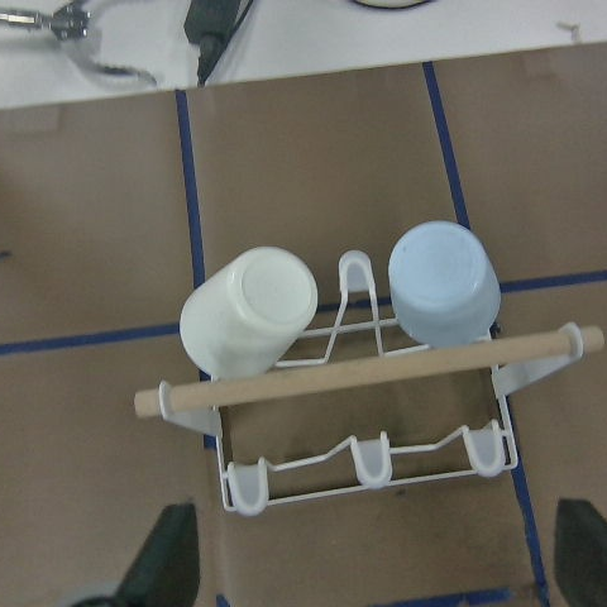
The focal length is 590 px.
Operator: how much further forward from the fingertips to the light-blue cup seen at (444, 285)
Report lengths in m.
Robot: That'd be 0.195 m.
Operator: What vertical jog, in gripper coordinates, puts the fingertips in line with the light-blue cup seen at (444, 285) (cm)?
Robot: It's 4.7 cm up.
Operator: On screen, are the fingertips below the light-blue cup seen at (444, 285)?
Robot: Yes.
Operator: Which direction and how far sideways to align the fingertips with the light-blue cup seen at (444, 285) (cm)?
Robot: 5.5 cm to the right.
